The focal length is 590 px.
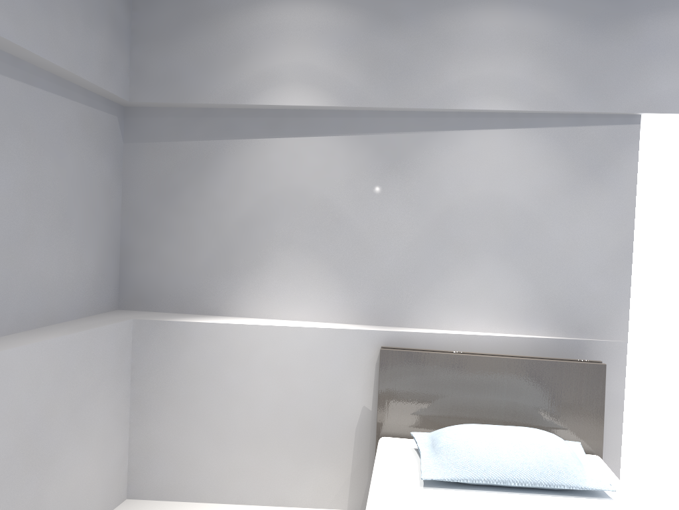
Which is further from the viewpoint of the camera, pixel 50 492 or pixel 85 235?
pixel 85 235

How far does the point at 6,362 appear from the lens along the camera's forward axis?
207cm

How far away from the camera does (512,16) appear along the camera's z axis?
9.35ft

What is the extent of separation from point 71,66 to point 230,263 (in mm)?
1189

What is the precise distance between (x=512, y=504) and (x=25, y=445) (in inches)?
70.7

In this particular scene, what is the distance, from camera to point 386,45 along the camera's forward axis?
2914 mm

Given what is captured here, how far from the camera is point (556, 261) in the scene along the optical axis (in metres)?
2.90

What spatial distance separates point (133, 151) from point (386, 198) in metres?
1.39

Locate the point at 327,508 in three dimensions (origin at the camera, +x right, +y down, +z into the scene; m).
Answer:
(-0.06, 1.25, 2.92)

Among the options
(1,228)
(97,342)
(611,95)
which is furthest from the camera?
(611,95)

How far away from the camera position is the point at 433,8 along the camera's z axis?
2887 mm

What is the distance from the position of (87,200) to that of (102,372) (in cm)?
83

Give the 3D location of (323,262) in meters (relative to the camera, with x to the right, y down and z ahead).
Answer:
(-0.08, 0.04, 3.05)

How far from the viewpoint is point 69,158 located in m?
2.70

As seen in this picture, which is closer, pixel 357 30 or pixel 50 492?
pixel 50 492

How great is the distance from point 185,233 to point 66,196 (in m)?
0.64

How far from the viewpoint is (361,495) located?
2.91 m

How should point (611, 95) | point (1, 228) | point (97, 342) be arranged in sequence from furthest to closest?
point (611, 95), point (97, 342), point (1, 228)

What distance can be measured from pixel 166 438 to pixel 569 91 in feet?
8.53

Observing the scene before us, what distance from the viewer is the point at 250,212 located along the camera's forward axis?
3098mm

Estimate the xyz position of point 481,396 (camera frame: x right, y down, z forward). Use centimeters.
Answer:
(66, 66, 274)

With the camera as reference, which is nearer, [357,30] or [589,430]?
[589,430]

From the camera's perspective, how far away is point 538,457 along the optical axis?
225 centimetres
